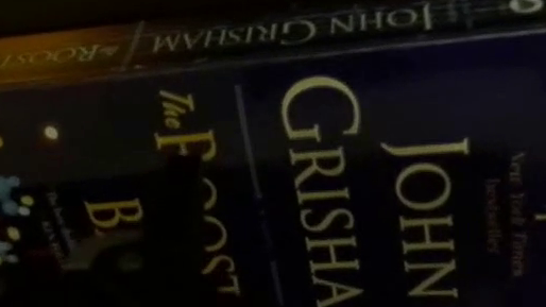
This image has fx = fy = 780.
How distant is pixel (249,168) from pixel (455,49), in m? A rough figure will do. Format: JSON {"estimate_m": 0.06}
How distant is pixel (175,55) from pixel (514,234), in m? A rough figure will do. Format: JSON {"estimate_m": 0.09}
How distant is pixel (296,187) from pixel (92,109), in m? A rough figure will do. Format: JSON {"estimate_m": 0.05}
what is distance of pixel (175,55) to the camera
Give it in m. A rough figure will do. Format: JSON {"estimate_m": 0.18}
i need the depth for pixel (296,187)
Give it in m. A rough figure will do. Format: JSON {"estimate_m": 0.19}
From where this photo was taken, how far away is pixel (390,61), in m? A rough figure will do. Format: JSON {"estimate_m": 0.17}
